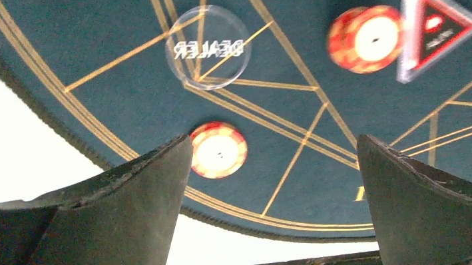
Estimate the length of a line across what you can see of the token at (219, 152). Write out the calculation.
Real size ~ 4.3 cm
Endpoints: (218, 121), (220, 178)
Apparent size = sqrt((220 - 218)**2 + (178 - 121)**2) = 57 px
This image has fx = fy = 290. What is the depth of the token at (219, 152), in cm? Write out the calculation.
Distance from the camera = focal length * real size / apparent size = 290 * 4.3 / 57 = 21.9 cm
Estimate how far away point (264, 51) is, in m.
0.193
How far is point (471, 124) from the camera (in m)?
0.258
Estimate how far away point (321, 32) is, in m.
0.197
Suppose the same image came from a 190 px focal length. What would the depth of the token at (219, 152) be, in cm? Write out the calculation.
Distance from the camera = focal length * real size / apparent size = 190 * 4.3 / 57 = 14.3 cm
